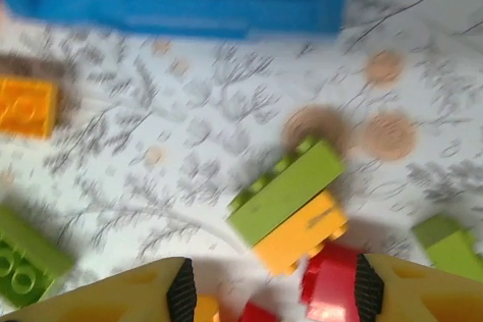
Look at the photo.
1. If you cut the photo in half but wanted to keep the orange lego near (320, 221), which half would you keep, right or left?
right
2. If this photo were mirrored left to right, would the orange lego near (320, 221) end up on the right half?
no
